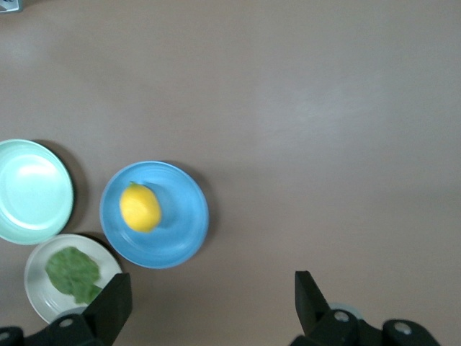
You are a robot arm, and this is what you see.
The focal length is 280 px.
Operator: Estimate the distance from the fingertips to the blue plate at x=175, y=241.
Robot: ~37.3cm.
Operator: Estimate the distance from the fingertips to the lemon.
Robot: ~33.4cm.
